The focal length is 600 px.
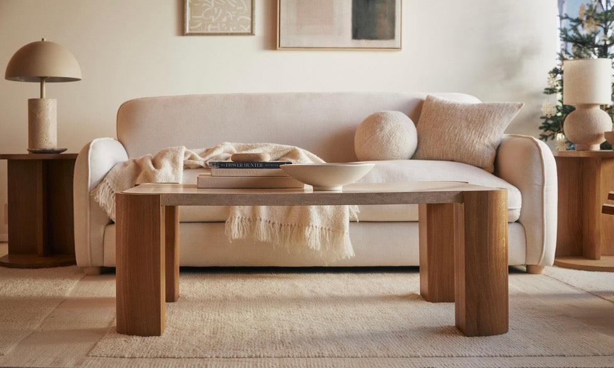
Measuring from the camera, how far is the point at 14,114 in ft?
11.8

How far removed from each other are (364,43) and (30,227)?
2106 mm

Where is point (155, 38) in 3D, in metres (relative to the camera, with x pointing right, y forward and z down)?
(-0.91, 3.61, -0.87)

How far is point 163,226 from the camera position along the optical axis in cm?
156

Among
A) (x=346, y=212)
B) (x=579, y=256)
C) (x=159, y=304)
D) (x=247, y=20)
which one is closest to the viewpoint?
(x=159, y=304)

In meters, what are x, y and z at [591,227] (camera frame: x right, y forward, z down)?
(1.28, 2.72, 0.20)

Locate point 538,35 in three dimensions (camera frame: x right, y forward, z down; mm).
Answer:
(1422, 3717, -914)

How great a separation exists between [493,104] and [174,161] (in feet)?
4.86

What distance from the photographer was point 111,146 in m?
2.68

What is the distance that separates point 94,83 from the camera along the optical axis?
3609 mm

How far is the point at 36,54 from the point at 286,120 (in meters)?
1.24

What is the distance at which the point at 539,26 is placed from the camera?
3711 millimetres

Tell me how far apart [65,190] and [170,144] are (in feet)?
1.78

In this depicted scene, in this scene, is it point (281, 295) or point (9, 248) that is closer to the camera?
point (281, 295)

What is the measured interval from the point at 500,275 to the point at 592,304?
1.85 ft

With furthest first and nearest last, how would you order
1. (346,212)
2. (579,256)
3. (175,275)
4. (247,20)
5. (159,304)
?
1. (247,20)
2. (579,256)
3. (346,212)
4. (175,275)
5. (159,304)

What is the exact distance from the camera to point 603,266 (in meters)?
2.54

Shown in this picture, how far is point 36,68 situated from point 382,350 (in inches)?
88.4

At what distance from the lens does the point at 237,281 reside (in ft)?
7.49

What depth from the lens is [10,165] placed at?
9.20 ft

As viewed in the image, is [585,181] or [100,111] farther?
[100,111]

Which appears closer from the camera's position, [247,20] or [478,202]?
[478,202]

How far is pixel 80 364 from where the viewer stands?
130cm
